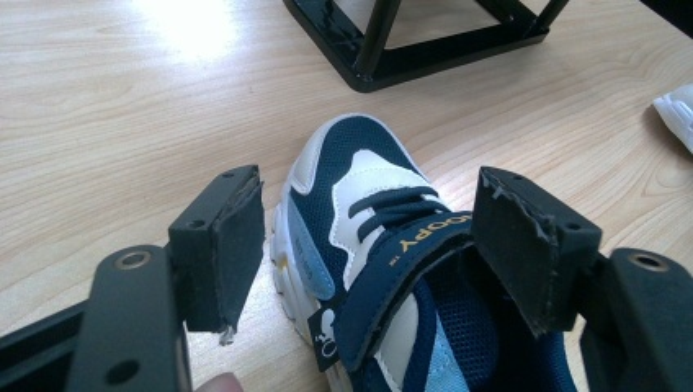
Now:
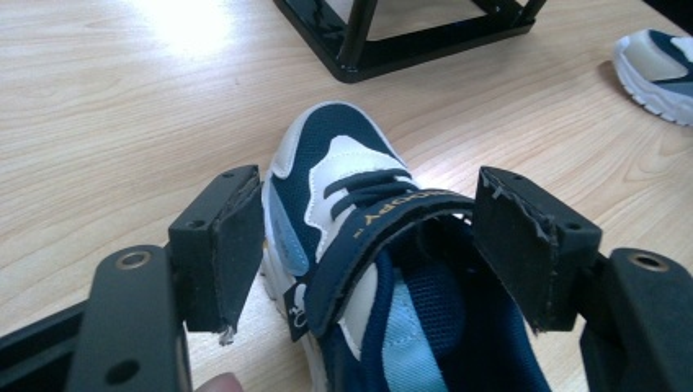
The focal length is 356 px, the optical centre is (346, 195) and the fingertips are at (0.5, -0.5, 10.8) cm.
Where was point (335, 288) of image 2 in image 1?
[372, 320]
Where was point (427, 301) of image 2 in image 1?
[459, 328]
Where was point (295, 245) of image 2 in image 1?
[319, 267]
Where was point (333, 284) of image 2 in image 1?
[369, 316]
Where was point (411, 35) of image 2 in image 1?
[427, 43]
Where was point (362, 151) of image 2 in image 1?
[385, 166]
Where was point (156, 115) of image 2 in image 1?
[169, 124]
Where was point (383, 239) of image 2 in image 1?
[422, 268]
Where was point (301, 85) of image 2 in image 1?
[316, 94]
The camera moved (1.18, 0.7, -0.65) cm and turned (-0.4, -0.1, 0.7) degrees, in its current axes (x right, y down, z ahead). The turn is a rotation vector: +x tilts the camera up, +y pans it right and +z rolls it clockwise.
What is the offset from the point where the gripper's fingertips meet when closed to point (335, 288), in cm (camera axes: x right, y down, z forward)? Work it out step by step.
In image 1: (372, 320)
Lens distortion: small
Without the rotation = (372, 320) rotated by (0.4, 0.1, -0.7) degrees = (374, 317)
Parallax in x = 374 − 335 = 39 px
Pixels from centre = 374 − 346 = 28 px
Depth = (focal length × move right − pixels from centre × move ahead) ÷ parallax = (356 × 1.18 − 28 × (-0.65)) ÷ 39 = (420.08 − (-18.2)) ÷ 39 = 438.28 ÷ 39 = 11.2 cm
Right of the camera = (x − centre x) × depth ÷ focal length = (335 − 346) × 11.2 ÷ 356 = -0.3 cm
Down from the camera = (y − centre y) × depth ÷ focal length = (288 − 195) × 11.2 ÷ 356 = 2.9 cm
Offset = (right, down, depth) − fingertips = (-0.3, 2.9, 11.2) − (0.5, -0.5, 10.8) = (-0.8, 3.4, 0.4) cm
Between the fingers? no
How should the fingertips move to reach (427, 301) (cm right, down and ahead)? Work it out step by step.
In image 1: (459, 328)
Lens distortion: small
Without the rotation = (459, 328) rotated by (0.4, 0.1, -0.7) degrees = (461, 324)
Parallax in x = 461 − 427 = 34 px
Pixels from centre = 461 − 346 = 115 px
Depth = (focal length × move right − pixels from centre × move ahead) ÷ parallax = (356 × 1.18 − 115 × (-0.65)) ÷ 34 = (420.08 − (-74.75)) ÷ 34 = 494.83 ÷ 34 = 14.6 cm
Right of the camera = (x − centre x) × depth ÷ focal length = (427 − 346) × 14.6 ÷ 356 = 3.3 cm
Down from the camera = (y − centre y) × depth ÷ focal length = (301 − 195) × 14.6 ÷ 356 = 4.3 cm
Offset = (right, down, depth) − fingertips = (3.3, 4.3, 14.6) − (0.5, -0.5, 10.8) = (2.8, 4.8, 3.8) cm
Between the fingers? no
